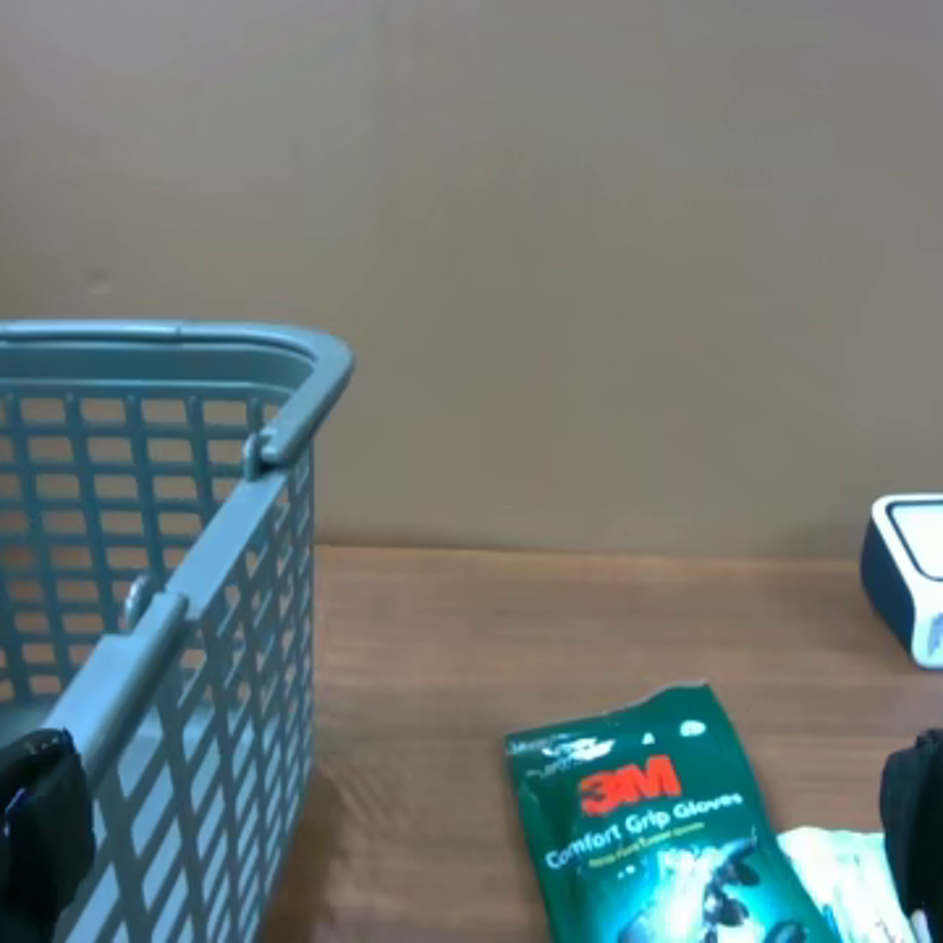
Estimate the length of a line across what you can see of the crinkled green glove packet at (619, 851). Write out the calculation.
True size ≈ 12.5 cm
Opposite edges: (538, 874), (763, 811)
Apparent size = √((763 - 538)² + (874 - 811)²) = 234 px
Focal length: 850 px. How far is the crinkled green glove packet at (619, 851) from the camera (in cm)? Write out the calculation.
Distance = focal length · true size / apparent size = 850 · 12.5 / 234 = 45.4 cm
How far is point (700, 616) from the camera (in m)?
0.691
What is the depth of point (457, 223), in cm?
67.1
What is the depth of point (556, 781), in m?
0.510
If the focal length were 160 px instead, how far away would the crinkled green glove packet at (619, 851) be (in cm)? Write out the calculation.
Distance = focal length · true size / apparent size = 160 · 12.5 / 234 = 8.5 cm
